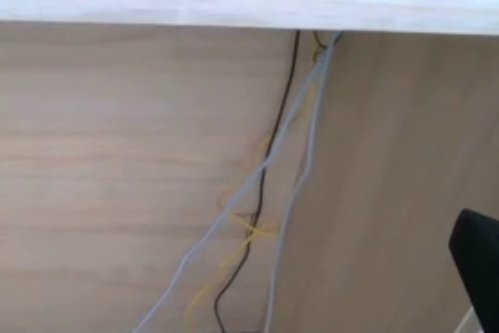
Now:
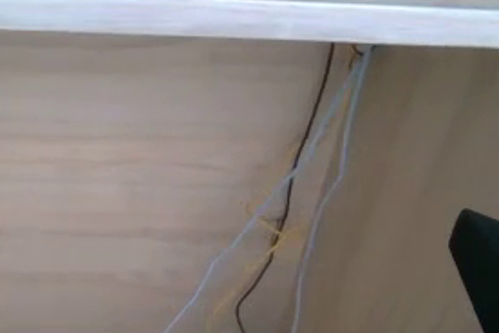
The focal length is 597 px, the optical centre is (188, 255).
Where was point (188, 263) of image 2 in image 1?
[165, 259]
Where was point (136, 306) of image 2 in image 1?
[115, 302]
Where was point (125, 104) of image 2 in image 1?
[93, 99]
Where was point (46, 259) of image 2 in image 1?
[22, 255]
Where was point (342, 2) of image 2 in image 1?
out of view
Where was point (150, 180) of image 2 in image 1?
[123, 175]
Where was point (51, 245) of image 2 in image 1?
[27, 241]
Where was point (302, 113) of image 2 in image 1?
[271, 107]
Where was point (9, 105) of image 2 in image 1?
out of view
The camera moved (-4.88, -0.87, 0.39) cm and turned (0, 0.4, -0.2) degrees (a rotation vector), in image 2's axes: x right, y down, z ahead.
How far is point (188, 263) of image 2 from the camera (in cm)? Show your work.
In image 1: (165, 259)
Lens distortion: small
With the camera's turn undone = (165, 259) rotated by (0, -0.4, 0.2) degrees = (161, 259)
Parallax in x = 161 - 188 = -27 px
Pixels from centre = 161 - 188 = -27 px
Depth = (focal length × move right - pixels from centre × move ahead) / parallax = (597 × (-4.88) - (-27) × 0.39) / (-27) = (-2913.36 - (-10.53)) / (-27) = -2902.83 / (-27) = 107.5 cm
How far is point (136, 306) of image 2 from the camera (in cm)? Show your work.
In image 1: (115, 302)
Lens distortion: small
With the camera's turn undone = (115, 302) rotated by (0, -0.4, 0.2) degrees = (111, 302)
Parallax in x = 111 - 136 = -25 px
Pixels from centre = 111 - 188 = -77 px
Depth = (focal length × move right - pixels from centre × move ahead) / parallax = (597 × (-4.88) - (-77) × 0.39) / (-25) = (-2913.36 - (-30.03)) / (-25) = -2883.33 / (-25) = 115.3 cm
